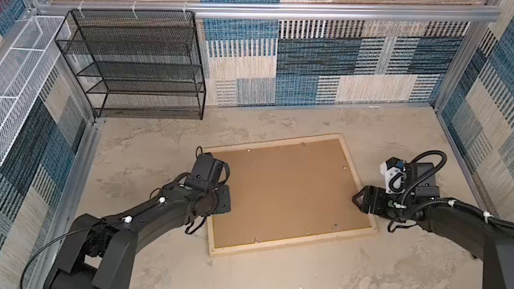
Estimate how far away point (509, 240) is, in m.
0.48
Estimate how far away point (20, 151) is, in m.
0.89
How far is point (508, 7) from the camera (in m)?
0.93
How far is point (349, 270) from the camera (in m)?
0.89
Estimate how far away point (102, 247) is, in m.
0.52
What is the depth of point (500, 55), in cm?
96.5
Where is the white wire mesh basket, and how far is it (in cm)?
(28, 61), 87.3 cm
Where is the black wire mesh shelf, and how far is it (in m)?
(128, 63), 1.124 m
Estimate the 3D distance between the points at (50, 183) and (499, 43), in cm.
129.1
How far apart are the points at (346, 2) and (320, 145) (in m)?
0.42
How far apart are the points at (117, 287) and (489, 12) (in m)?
1.09
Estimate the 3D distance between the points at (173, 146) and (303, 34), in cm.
52.6
